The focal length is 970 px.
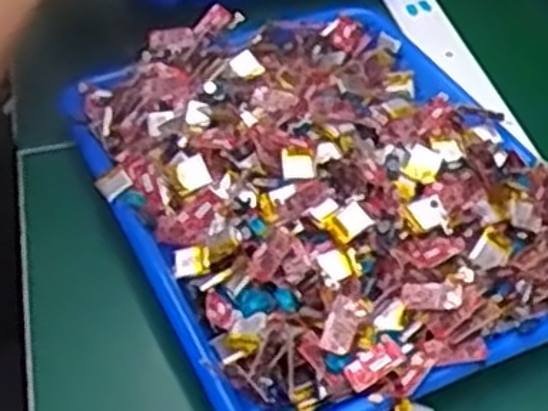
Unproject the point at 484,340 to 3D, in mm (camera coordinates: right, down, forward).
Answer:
(104, 67, 478)

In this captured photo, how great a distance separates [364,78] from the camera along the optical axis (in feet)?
2.205

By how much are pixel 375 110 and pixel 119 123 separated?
0.163m

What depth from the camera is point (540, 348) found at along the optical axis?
0.495 meters

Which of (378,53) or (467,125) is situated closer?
(467,125)

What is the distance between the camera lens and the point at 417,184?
54.9 centimetres

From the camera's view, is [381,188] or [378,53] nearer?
[381,188]

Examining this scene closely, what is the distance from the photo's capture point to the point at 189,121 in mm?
608

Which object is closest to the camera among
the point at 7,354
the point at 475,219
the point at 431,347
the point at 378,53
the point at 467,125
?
the point at 431,347

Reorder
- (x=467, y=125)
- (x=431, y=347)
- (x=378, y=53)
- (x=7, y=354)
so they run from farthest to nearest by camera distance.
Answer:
1. (x=7, y=354)
2. (x=378, y=53)
3. (x=467, y=125)
4. (x=431, y=347)

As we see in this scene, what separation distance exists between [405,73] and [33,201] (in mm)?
265

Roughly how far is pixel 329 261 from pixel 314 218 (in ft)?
0.089

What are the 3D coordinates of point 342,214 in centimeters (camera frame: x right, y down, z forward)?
(3.7, 0.5, 51.6)

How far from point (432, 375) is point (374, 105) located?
217 millimetres

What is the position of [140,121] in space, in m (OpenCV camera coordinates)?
(-0.083, -0.053, 0.607)

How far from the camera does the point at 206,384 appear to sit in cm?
46.6

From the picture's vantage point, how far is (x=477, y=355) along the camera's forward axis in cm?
47.4

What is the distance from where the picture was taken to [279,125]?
59.2 cm

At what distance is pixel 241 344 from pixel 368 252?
0.083m

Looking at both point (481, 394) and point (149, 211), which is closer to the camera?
point (481, 394)

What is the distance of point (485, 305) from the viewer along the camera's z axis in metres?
0.481

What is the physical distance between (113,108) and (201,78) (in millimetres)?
61

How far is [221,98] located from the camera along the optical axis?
0.619 m
